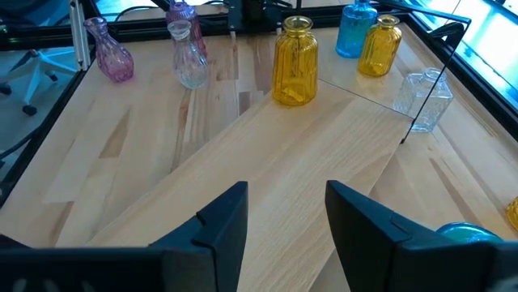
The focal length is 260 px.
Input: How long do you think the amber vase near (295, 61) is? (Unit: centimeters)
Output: Around 11.4 centimeters.
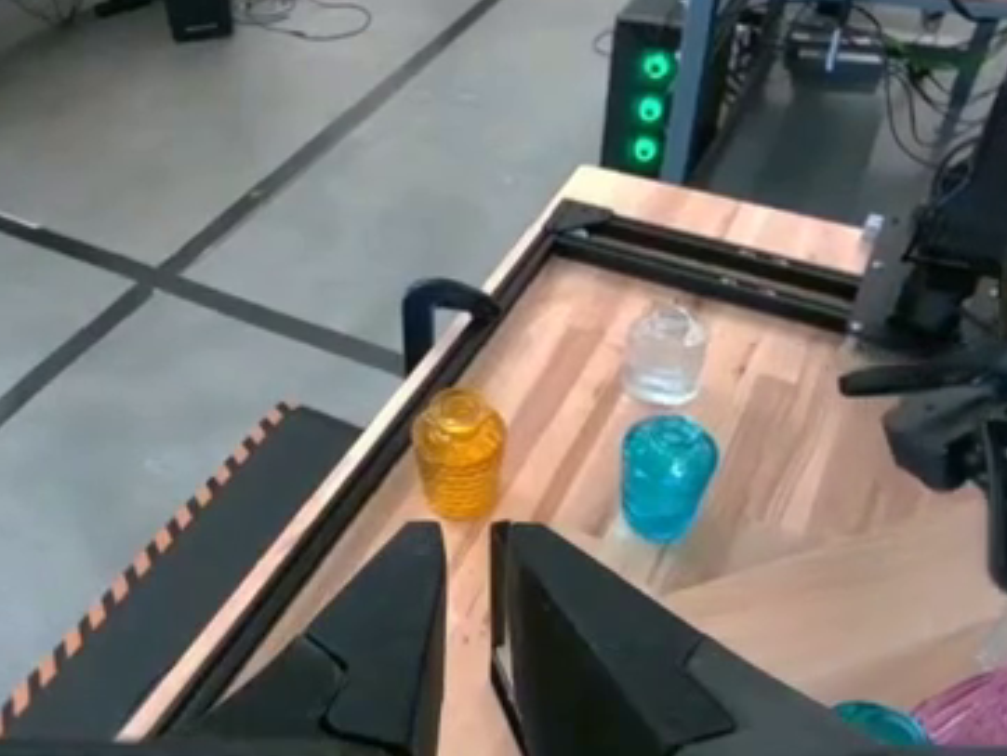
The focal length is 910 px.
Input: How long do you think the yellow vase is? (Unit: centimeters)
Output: Around 10.5 centimeters.
